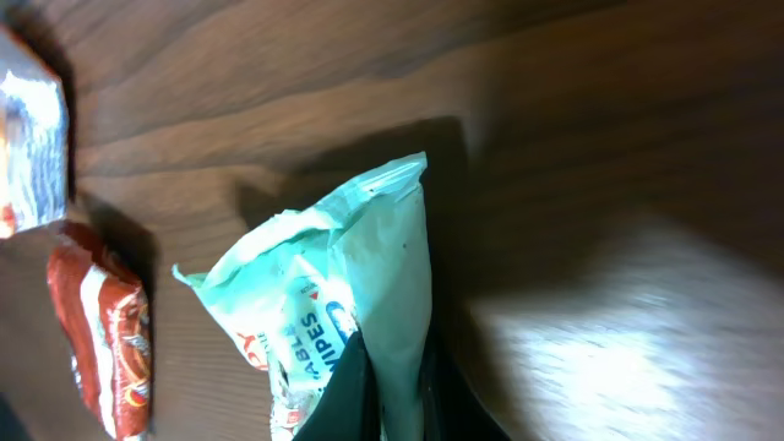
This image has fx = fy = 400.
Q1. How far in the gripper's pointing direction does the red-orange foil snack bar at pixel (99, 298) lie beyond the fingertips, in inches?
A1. about 2.4 in

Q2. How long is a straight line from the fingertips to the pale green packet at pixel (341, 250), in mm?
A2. about 33 mm

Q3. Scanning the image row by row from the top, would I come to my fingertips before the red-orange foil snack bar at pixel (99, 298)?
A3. no

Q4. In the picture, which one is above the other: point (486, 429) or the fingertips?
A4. the fingertips

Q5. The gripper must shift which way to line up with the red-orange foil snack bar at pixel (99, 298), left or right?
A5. left

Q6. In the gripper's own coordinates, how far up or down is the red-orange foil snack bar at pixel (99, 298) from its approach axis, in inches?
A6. down 1.0 in

